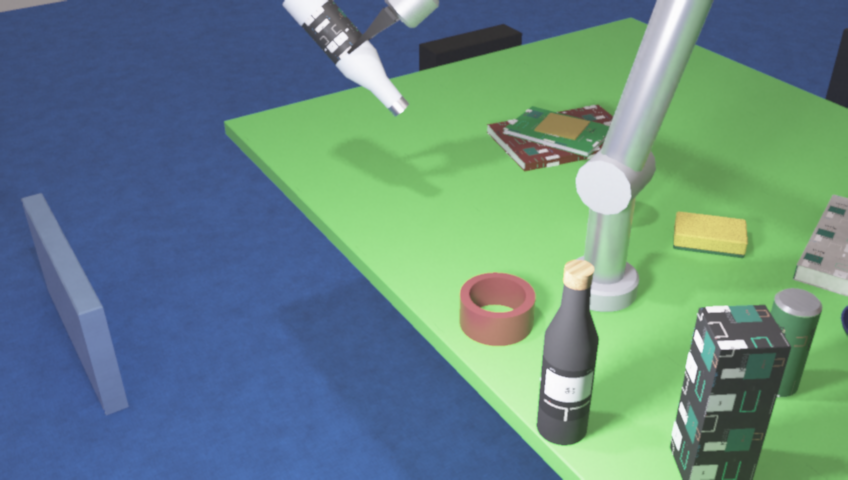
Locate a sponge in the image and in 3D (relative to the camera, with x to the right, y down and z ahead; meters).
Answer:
(710, 235), at (0.431, -0.007, 1.347)

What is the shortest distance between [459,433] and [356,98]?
882mm

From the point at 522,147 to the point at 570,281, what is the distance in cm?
71.5

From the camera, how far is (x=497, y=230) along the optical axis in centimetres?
141.3

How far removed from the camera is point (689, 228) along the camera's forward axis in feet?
4.472

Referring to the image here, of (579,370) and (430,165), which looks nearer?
(579,370)

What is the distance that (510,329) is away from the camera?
1167 mm

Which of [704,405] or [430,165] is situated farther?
[430,165]

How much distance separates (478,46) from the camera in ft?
11.873

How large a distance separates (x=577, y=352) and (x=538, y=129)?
75.9cm

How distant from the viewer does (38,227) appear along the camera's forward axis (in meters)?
2.383

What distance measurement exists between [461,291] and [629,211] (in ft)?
0.805

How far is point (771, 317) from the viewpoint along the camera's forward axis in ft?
2.960

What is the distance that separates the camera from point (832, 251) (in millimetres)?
1313

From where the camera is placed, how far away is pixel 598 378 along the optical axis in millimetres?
1129

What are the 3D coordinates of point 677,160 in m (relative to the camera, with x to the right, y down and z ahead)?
(0.453, -0.142, 1.601)

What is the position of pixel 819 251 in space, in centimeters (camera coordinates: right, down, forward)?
(58.0, 1.7, 131.3)

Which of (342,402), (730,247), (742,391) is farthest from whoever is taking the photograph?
(342,402)
